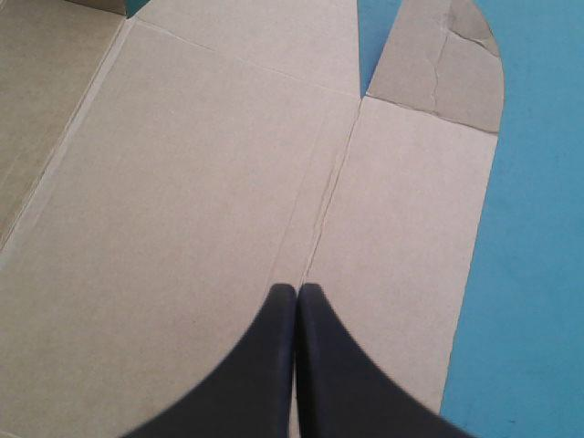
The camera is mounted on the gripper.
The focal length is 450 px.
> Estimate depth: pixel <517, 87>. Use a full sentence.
The z-distance from the camera to pixel <517, 87> is 13.2 inches.
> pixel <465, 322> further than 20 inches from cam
Nope
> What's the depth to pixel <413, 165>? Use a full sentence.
The range from the camera to pixel <413, 165> is 12.3 inches.
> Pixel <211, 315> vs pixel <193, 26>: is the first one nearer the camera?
Yep
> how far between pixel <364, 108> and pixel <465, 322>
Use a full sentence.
In the real scene, pixel <364, 108> and pixel <465, 322> are separated by 6.2 inches, point to point.
